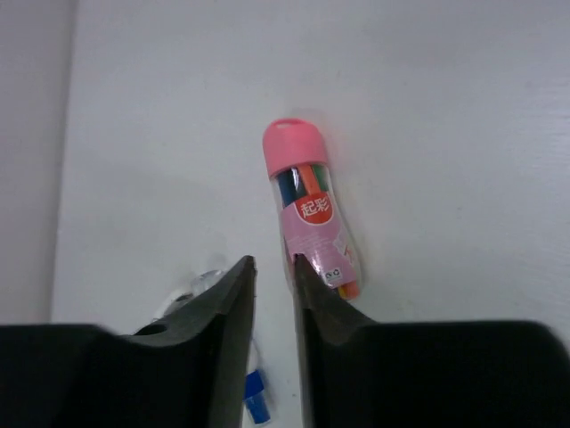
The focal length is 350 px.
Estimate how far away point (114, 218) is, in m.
0.47
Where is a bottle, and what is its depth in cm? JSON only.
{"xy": [313, 229], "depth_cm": 23.0}
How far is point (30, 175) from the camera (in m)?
0.51
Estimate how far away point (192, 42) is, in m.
0.37
